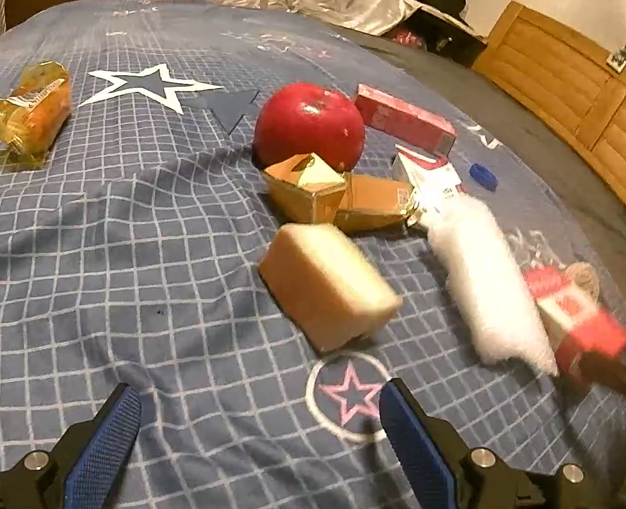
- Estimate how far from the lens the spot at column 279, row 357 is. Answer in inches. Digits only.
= 5.3
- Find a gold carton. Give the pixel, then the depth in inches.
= column 333, row 194, 6.9 inches
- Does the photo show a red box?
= Yes.
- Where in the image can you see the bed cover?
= column 28, row 274
